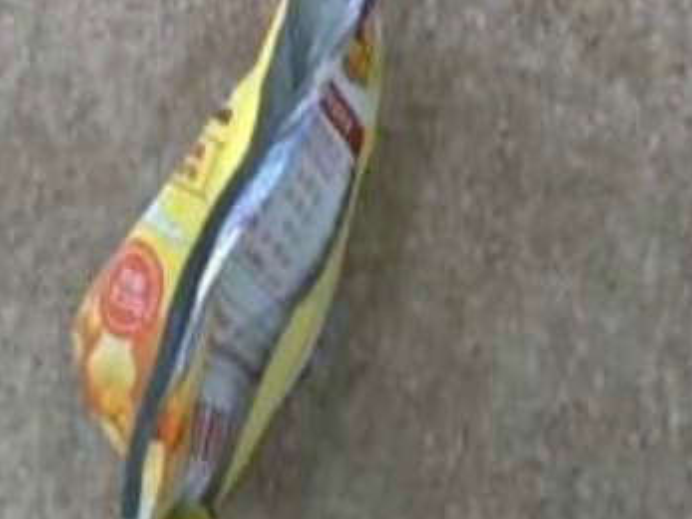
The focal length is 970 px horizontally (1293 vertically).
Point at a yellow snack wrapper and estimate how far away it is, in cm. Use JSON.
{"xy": [234, 252], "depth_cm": 17.7}
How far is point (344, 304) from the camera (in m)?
0.218
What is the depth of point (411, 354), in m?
0.210
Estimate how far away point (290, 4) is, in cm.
18.4
